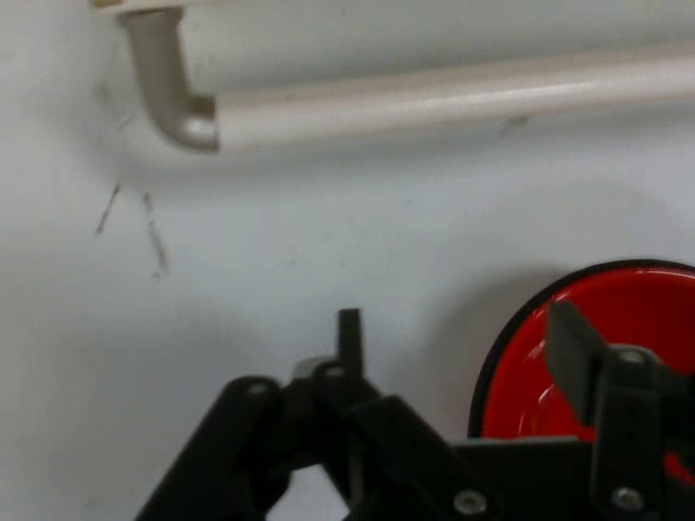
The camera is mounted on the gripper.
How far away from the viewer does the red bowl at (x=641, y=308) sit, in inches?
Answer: 9.8 in from the camera.
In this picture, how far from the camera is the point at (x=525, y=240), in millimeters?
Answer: Its depth is about 279 mm.
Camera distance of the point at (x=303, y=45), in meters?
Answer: The camera is 0.276 m from the point at (x=303, y=45).
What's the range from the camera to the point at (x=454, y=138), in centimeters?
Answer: Its depth is about 28.0 cm.
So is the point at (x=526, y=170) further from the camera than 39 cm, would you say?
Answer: No
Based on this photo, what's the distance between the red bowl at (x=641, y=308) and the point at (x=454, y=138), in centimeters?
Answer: Estimated: 10.1 cm.
